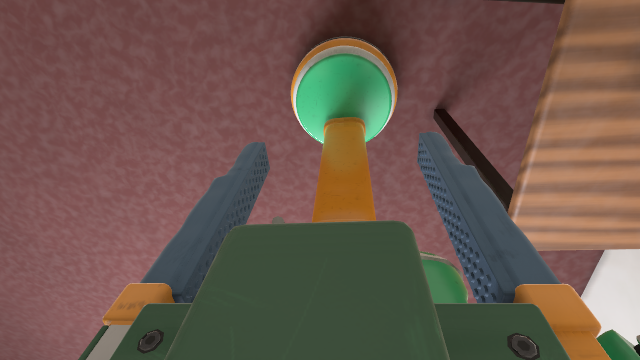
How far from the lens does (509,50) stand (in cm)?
117.6

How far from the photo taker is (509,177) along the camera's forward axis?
145.4 cm

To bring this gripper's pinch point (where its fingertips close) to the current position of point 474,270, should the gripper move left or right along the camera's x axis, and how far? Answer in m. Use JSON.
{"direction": "right", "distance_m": 0.034}

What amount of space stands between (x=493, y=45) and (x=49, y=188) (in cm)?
227.1

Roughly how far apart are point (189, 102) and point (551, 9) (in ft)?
4.78

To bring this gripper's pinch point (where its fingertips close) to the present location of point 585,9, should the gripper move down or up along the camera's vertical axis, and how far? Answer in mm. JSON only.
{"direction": "up", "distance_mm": 229}

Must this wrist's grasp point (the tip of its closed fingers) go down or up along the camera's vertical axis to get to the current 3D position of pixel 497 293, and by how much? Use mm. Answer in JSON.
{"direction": "down", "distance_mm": 44}

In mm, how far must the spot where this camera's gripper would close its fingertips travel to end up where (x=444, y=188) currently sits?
64

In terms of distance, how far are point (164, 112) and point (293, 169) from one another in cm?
64.3

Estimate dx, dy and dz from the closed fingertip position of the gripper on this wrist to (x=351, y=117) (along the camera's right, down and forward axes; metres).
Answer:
(0.106, -0.217, 0.979)

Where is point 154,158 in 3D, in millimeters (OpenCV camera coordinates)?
(-826, -107, 1542)

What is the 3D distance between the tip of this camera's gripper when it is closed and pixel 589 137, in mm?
592

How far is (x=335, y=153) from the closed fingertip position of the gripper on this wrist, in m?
0.75

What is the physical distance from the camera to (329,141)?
3.286 ft

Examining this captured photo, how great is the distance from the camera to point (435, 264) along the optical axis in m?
0.29

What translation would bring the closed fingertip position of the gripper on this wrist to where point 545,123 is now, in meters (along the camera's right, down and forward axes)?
(0.376, -0.082, 0.363)

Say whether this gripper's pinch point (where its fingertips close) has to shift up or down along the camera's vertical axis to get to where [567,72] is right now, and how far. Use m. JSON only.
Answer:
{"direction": "up", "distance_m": 0.154}

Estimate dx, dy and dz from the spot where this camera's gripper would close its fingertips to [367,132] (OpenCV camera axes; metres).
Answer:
(0.170, -0.166, 1.009)

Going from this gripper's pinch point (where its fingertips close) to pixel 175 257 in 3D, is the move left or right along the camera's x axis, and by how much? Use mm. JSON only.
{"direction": "left", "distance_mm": 55}

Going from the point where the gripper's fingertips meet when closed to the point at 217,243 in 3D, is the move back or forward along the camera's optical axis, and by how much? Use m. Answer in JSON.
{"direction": "back", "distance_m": 0.063}
